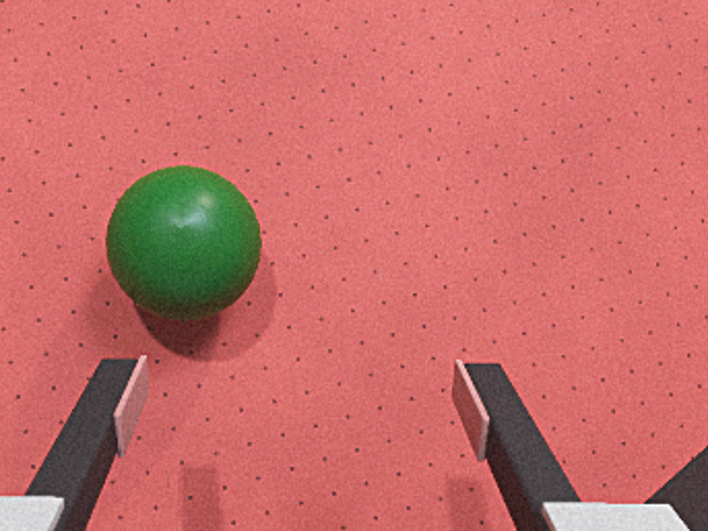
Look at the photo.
Operator: I want to know how far the ball near column 184, row 242 is from the camera. (in cm) No need to be exact. Digits only.
Robot: 18
Operator: What's the camera's distance to pixel column 490, row 498 (cm)? No need to be exact. Digits only.
Robot: 22
Operator: What's the depth to pixel column 510, row 137 (cm)? No need to be exact. Digits only.
Robot: 25
Operator: How far off is pixel column 31, row 298 from whoever took this picture (cm)? No need to be exact. Digits only.
Robot: 21
Operator: For this image, determine the depth of pixel column 69, row 267. (in cm) No need to be exact. Digits only.
Robot: 21
Operator: what is distance of pixel column 521, row 302 to the camera
(in cm) No need to be exact. Digits only.
Robot: 24
Operator: What's the range from the camera to pixel column 397, row 486 (cm)? No need to be exact. Digits only.
Robot: 22
Operator: Can you measure the ball near column 184, row 242 to pixel column 510, row 137 (cm)? No need to be exact. Digits only.
Robot: 12
